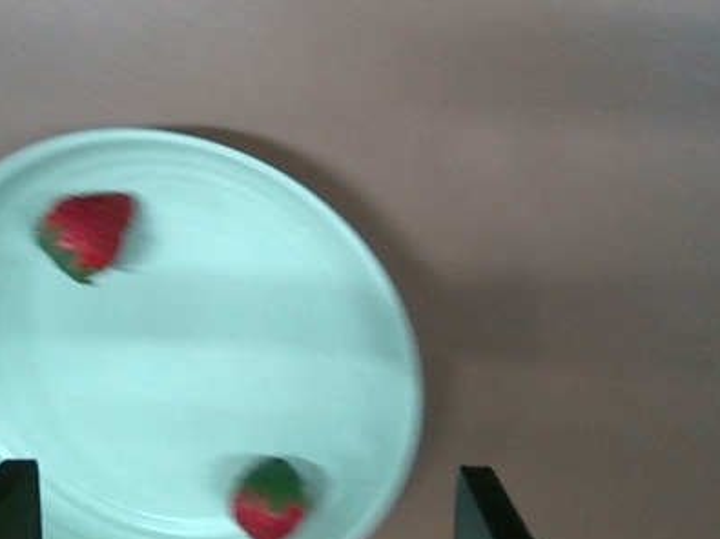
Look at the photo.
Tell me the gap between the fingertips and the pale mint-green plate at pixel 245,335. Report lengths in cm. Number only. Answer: 11.8
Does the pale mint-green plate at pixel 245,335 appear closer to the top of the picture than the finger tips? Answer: yes
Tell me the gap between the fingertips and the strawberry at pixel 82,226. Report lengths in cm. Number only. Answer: 12.5
